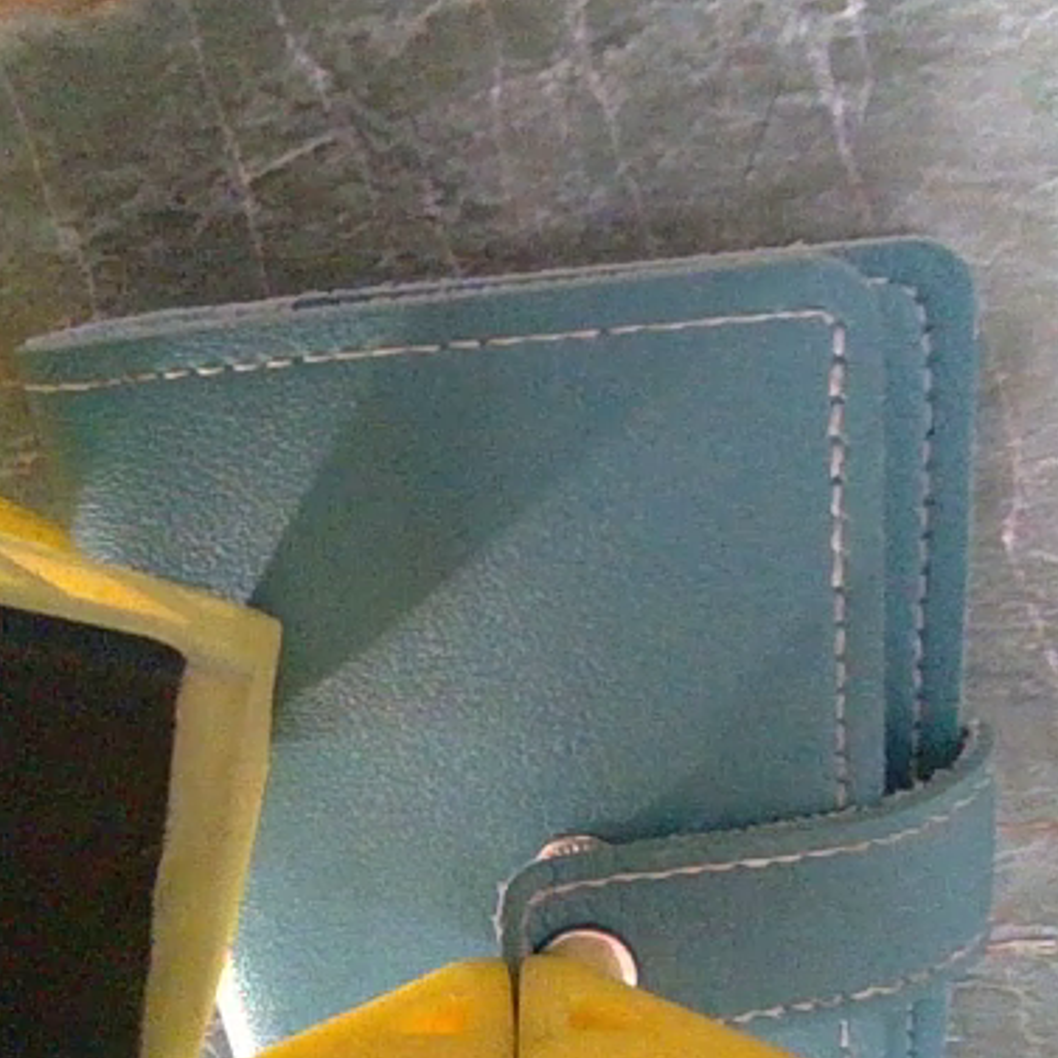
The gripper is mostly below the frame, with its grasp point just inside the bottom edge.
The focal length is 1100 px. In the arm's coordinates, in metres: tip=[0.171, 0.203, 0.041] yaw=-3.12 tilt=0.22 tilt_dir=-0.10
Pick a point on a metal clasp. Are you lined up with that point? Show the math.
Metal clasp: at (587, 949)
Spot straight below the gripper: (543, 944)
Error right in the image ≈ 0.005 m
Error up in the image ≈ 0.005 m
Image right, in the arm's axes = (cos(yaw), sin(yaw)) = (cos(-3.12), sin(-3.12)) = (-1.000, -0.022)
Image up, in the arm's axes = (-sin(yaw), cos(yaw)) = (0.022, -1.000)
Move = error right × image right + error up × image up = 0.005 × (-1.000, -0.022) + 0.005 × (0.022, -1.000) = (-0.005, -0.005) m
New position = tip + move = (0.171, 0.203) + (-0.005, -0.005) = (0.166, 0.198) m
Length of the move = √((-0.005)² + (-0.005)²) = 0.007 m
Lined up (within 0.02 m)? 0.007 < 0.02, so yes
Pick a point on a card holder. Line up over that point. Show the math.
Card holder: at (568, 554)
Spot straight below the gripper: (543, 944)
Error right in the image ≈ 0.001 m
Error up in the image ≈ 0.038 m
Image right, in the arm's axes = (cos(yaw), sin(yaw)) = (cos(-3.12), sin(-3.12)) = (-1.000, -0.022)
Image up, in the arm's axes = (-sin(yaw), cos(yaw)) = (0.022, -1.000)
Move = error right × image right + error up × image up = 0.001 × (-1.000, -0.022) + 0.038 × (0.022, -1.000) = (0.000, -0.038) m
New position = tip + move = (0.171, 0.203) + (0.000, -0.038) = (0.171, 0.165) m
Length of the move = √(0.000² + (-0.038)²) = 0.038 m
Lined up to begin with (within 0.02 m)? 0.038 ≥ 0.02, so no
